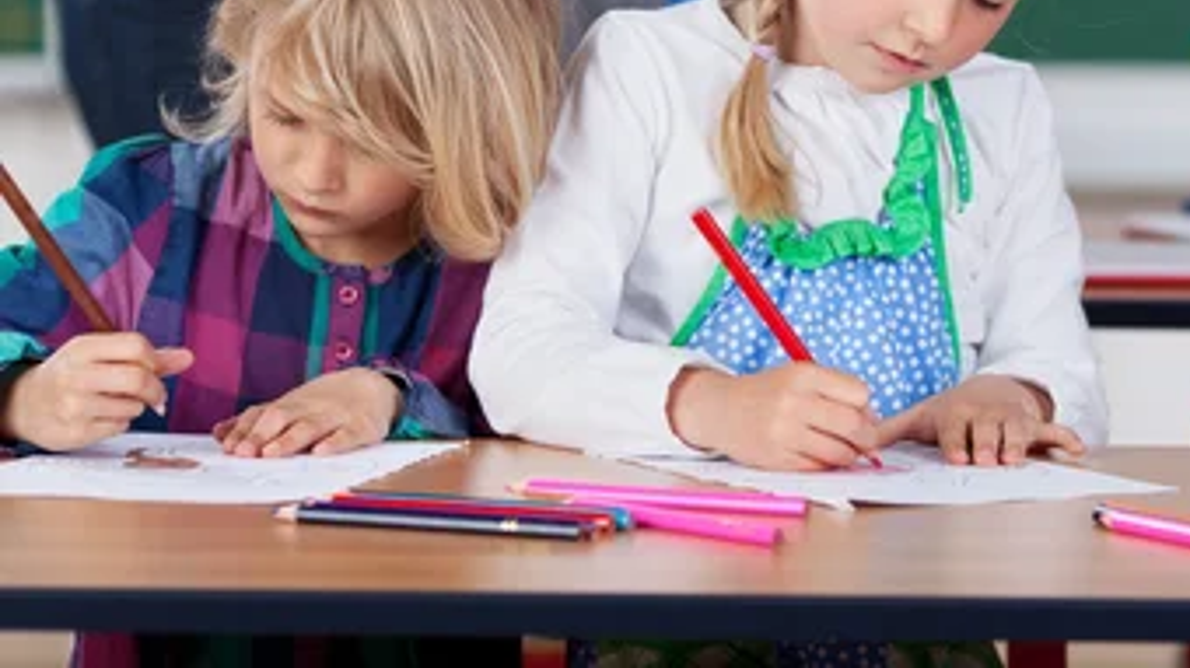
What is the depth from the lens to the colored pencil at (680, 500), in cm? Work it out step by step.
Edges: (518, 487), (808, 505)
True size across the line of sight ≈ 17.0 cm
Apparent size = sqrt((808 - 518)^2 + (505 - 487)^2) = 291 px
Focal length ≈ 5990 px
Depth = focal length * true size / apparent size = 5990 * 17.0 / 291 = 349.9 cm
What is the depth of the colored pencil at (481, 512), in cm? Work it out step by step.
Edges: (297, 504), (628, 524)
True size across the line of sight ≈ 19.0 cm
Apparent size = sqrt((628 - 297)^2 + (524 - 504)^2) = 332 px
Depth = focal length * true size / apparent size = 5990 * 19.0 / 332 = 342.8 cm
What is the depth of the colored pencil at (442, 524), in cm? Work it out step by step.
Edges: (278, 512), (604, 532)
True size across the line of sight ≈ 18.5 cm
Apparent size = sqrt((604 - 278)^2 + (532 - 512)^2) = 327 px
Depth = focal length * true size / apparent size = 5990 * 18.5 / 327 = 338.9 cm
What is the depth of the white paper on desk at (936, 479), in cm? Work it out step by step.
Edges: (634, 462), (1173, 489)
True size across the line of sight ≈ 33.9 cm
Apparent size = sqrt((1173 - 634)^2 + (489 - 462)^2) = 540 px
Depth = focal length * true size / apparent size = 5990 * 33.9 / 540 = 376.0 cm
